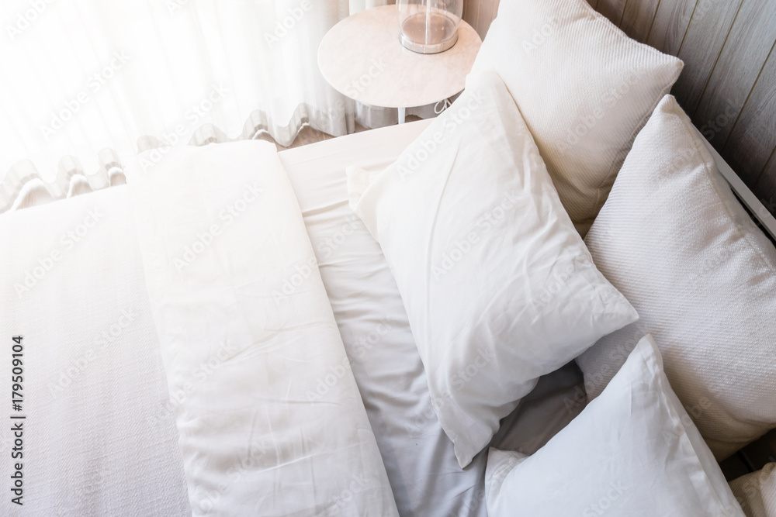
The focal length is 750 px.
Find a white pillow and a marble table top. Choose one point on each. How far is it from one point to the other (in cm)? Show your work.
White pillow: at (484, 261), depth ≈ 138.5 cm
Marble table top: at (393, 64), depth ≈ 217.2 cm
Gap in the image plane ≈ 59.1 cm
Depth gap = 217.2 - 138.5 = 78.7 cm
Distance = √(gap in the image plane² + depth gap²) = √(59.1² + 78.7²) = 98.4 cm
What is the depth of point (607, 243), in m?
1.389
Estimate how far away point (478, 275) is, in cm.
138.1
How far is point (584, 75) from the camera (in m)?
1.494
